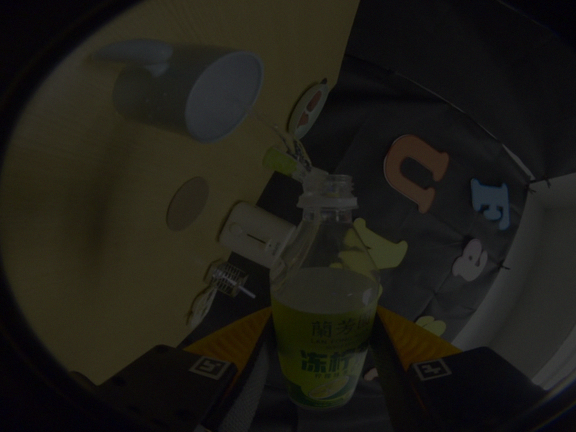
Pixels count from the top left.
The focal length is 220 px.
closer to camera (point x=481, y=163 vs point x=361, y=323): point x=361, y=323
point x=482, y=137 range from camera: 671mm
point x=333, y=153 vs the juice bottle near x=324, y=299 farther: point x=333, y=153
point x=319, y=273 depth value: 99mm
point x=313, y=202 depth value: 109mm
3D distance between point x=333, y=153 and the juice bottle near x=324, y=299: 739mm
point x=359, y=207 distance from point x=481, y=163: 688mm
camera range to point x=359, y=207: 774mm
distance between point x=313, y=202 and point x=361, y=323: 74mm
